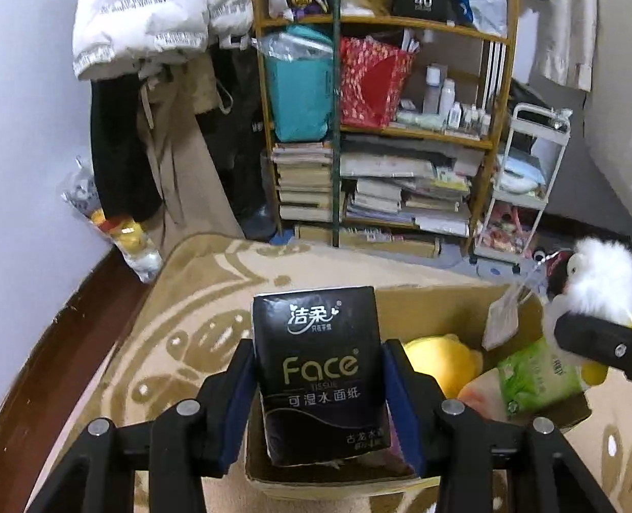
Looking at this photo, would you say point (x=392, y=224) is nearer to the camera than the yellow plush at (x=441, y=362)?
No.
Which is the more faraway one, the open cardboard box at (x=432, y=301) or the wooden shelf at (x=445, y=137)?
wooden shelf
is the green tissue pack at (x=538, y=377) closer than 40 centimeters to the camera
Yes.
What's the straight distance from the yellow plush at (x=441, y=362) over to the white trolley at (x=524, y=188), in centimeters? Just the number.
79.8
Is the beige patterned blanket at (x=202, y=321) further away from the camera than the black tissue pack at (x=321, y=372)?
Yes.
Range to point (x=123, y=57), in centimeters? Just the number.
42.3
